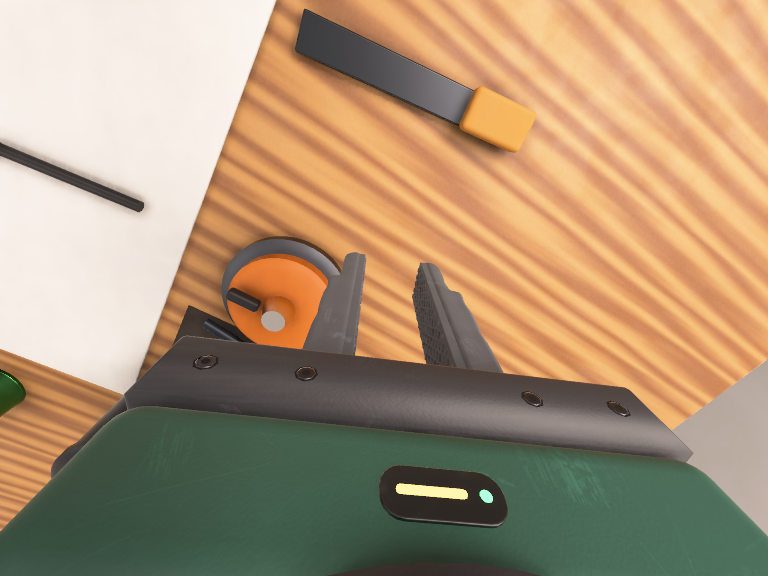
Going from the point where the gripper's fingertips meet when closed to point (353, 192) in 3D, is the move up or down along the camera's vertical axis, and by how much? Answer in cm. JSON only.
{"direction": "up", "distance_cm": 7.6}

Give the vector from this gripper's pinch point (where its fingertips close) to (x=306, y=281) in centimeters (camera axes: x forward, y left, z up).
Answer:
(8.8, 7.0, -0.1)

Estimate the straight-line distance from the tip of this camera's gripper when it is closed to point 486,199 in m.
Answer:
0.14

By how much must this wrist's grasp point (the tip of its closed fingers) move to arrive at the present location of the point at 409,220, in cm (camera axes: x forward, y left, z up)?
(9.8, -1.9, 5.4)

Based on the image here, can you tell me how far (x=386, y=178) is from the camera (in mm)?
268

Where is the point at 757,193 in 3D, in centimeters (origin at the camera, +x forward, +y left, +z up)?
(27.8, -32.8, 8.3)

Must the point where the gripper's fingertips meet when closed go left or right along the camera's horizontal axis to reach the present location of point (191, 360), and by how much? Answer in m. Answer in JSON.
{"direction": "left", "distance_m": 0.043}

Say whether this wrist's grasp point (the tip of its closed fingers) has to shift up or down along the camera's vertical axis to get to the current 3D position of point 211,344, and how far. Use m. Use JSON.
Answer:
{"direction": "down", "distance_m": 0.019}

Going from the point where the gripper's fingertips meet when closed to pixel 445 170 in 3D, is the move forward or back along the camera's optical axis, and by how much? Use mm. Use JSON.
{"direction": "forward", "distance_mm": 80}

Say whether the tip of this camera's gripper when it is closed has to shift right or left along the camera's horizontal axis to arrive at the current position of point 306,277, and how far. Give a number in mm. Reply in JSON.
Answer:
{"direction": "left", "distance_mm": 70}

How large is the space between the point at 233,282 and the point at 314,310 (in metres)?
0.07

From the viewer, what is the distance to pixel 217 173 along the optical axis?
26.4 centimetres

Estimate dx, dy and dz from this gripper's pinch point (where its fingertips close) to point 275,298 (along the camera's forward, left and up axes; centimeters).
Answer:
(9.0, 9.8, -1.6)

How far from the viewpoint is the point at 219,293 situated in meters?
0.31

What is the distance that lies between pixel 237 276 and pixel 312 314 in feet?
0.23

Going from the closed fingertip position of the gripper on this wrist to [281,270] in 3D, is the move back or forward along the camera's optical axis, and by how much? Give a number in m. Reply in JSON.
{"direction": "forward", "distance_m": 0.084}

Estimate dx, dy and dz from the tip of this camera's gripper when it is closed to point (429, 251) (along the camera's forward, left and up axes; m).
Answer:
(0.110, -0.039, 0.028)

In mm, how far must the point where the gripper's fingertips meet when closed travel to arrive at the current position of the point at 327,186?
127

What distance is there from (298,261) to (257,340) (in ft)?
0.29

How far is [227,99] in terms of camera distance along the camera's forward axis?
24.0cm
